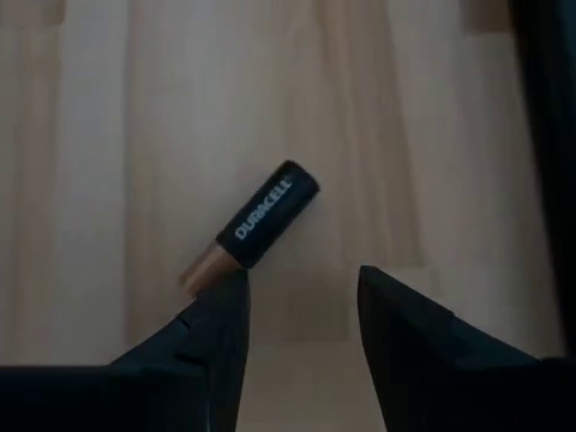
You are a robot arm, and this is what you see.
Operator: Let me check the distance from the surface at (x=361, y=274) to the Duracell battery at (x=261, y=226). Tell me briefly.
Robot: About 1.2in, straight-line.
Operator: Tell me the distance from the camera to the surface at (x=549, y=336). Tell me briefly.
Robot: Roughly 4.7in.
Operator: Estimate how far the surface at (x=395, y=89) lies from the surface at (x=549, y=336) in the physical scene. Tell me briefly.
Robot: Best guess: 3.5in.
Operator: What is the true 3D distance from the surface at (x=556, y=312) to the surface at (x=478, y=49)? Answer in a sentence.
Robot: It comes to 3.5in.
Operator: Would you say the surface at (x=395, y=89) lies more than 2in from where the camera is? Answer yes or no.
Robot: yes
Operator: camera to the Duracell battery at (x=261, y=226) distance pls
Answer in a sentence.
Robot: It's about 4.4in away.
